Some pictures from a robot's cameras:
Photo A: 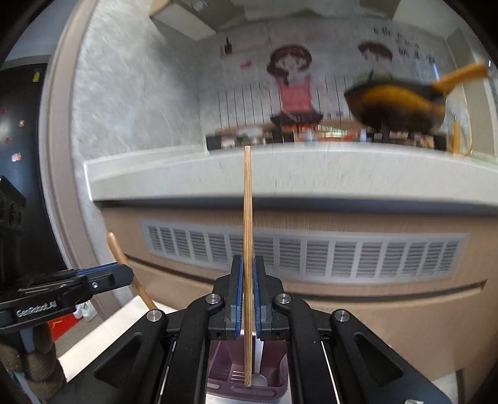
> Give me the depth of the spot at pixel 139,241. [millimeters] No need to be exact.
From where the picture was taken, the spot at pixel 139,241 is about 377 mm away.
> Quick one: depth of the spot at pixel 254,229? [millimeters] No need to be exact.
Along the camera's viewing axis, the spot at pixel 254,229 is 262 mm out.
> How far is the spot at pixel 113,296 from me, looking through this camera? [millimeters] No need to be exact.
Along the camera's viewing axis, the spot at pixel 113,296 is 425 mm out.
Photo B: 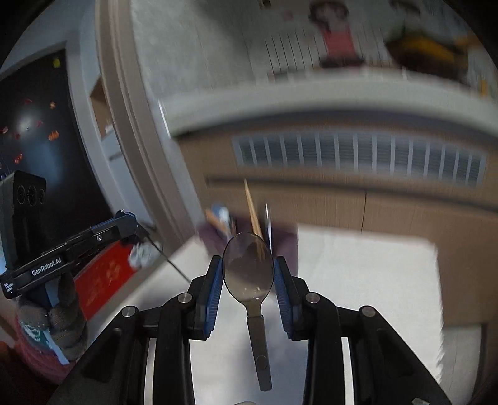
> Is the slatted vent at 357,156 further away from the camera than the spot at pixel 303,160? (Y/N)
N
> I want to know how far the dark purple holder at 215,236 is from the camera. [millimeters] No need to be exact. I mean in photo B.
Seen from the camera, the dark purple holder at 215,236 lies at a depth of 353 mm.
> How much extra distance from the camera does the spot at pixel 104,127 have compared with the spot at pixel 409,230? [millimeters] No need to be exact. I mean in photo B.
Along the depth axis, the spot at pixel 104,127 lies beyond the spot at pixel 409,230 by 809 mm.
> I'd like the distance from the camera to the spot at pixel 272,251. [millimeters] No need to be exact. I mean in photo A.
Measured from the camera, the spot at pixel 272,251 is 262 mm away.
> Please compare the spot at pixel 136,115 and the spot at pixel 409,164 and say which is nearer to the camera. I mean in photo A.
Measured from the camera, the closer of the spot at pixel 136,115 and the spot at pixel 409,164 is the spot at pixel 409,164.
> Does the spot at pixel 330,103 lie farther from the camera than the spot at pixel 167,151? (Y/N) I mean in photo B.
N
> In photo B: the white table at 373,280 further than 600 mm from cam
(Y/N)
N
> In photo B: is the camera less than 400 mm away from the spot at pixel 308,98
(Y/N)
Y
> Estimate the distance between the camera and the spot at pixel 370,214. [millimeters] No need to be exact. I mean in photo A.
The estimated depth of the spot at pixel 370,214 from the camera is 199 mm.
